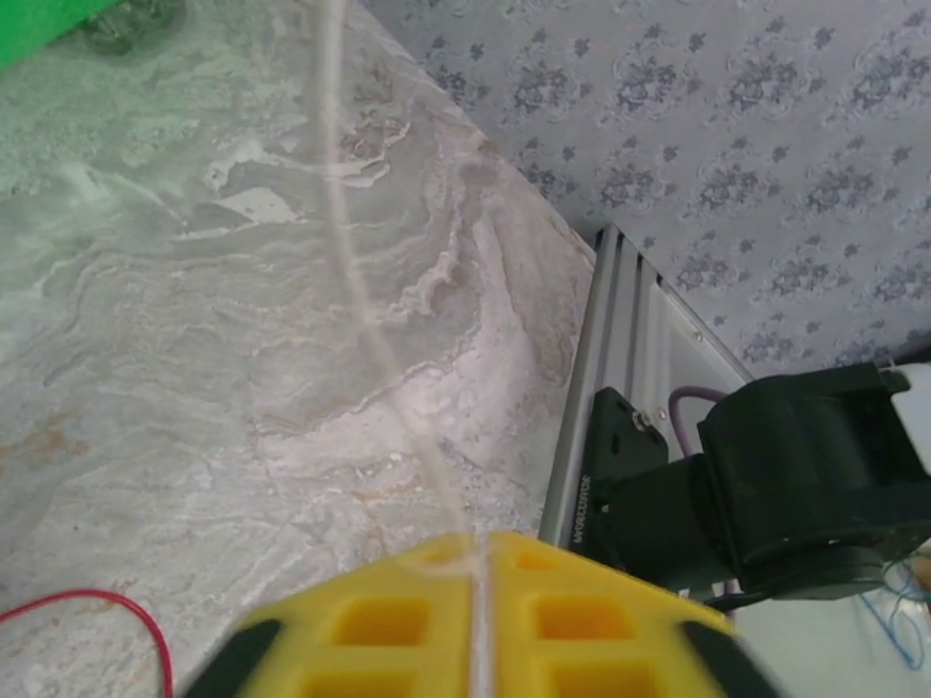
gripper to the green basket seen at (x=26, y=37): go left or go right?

left

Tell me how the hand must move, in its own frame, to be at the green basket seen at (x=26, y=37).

left: 15.6 cm, then up: 8.5 cm, then forward: 15.0 cm

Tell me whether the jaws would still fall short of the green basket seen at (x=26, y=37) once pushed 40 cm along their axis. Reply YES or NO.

NO

